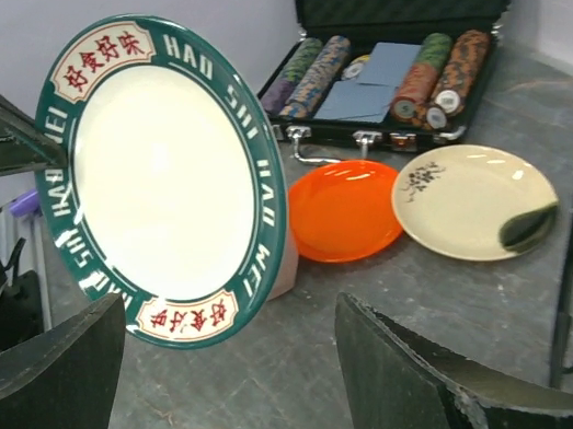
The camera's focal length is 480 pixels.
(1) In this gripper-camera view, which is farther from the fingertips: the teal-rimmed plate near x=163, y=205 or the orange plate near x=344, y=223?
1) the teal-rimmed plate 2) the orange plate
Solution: 2)
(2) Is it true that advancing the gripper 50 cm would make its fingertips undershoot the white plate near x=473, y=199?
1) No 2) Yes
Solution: 1)
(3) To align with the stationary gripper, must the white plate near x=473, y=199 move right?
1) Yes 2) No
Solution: 2)
